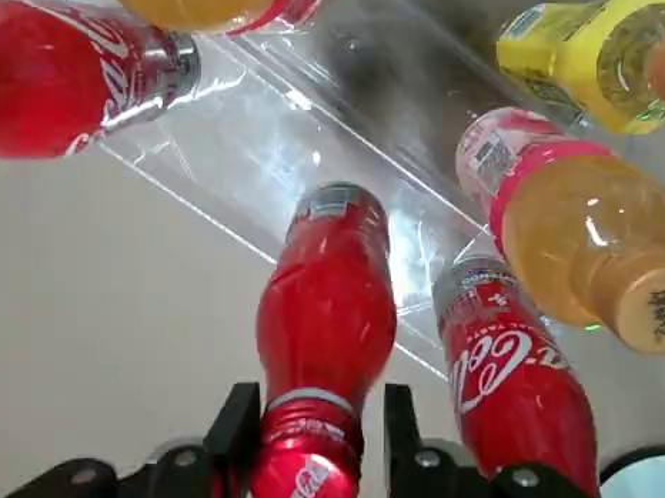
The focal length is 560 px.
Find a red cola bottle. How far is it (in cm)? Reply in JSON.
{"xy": [327, 308], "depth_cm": 16.2}
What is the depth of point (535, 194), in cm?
21.9
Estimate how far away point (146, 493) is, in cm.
9.8
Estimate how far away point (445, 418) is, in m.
0.530
